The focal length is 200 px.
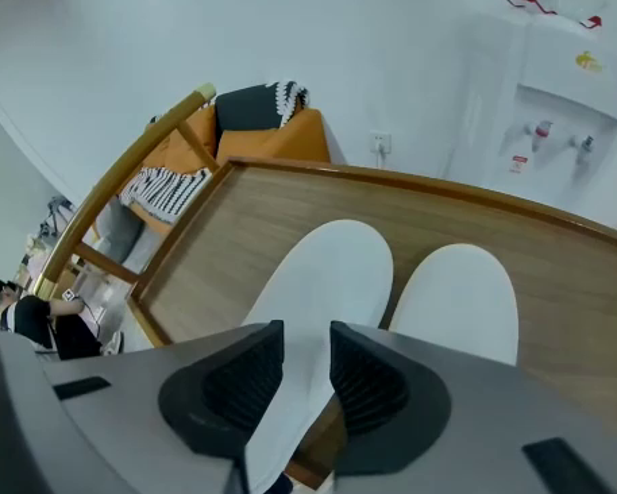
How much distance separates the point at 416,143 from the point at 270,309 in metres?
0.77

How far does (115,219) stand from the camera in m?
1.38

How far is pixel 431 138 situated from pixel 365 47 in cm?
37.7

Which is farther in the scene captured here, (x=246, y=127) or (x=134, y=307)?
(x=246, y=127)

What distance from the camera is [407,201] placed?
8.22 inches

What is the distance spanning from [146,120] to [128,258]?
1.34 metres

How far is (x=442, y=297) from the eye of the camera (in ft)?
0.50

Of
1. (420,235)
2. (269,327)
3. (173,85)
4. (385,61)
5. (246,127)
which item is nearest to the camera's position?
(269,327)

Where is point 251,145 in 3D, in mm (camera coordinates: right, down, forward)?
(-246, -437, 788)

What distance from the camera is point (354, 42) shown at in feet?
1.43

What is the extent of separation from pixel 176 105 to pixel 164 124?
42 mm

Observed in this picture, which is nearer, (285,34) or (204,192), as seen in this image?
(204,192)

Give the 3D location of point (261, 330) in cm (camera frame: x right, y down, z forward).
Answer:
(-2.4, 4.3, 10.0)

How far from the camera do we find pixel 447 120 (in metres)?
0.51

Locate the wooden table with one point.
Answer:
[551,266]

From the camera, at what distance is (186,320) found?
221 mm

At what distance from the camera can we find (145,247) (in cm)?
155.2

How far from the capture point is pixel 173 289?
25.0 centimetres
